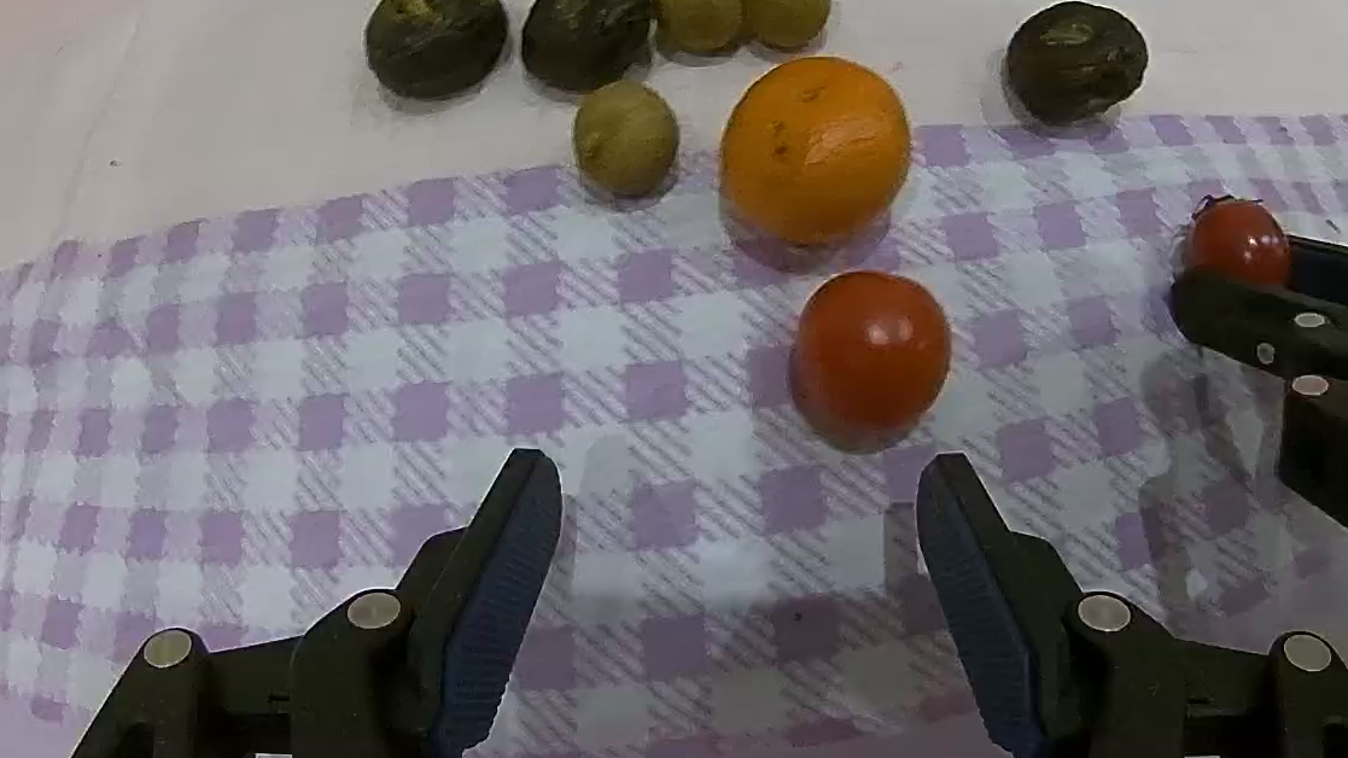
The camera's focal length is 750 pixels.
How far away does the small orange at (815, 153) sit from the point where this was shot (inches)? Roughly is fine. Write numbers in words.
six inches

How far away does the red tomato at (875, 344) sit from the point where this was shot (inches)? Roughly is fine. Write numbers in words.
five inches

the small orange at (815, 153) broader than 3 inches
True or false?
false

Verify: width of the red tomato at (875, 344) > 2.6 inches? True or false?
false

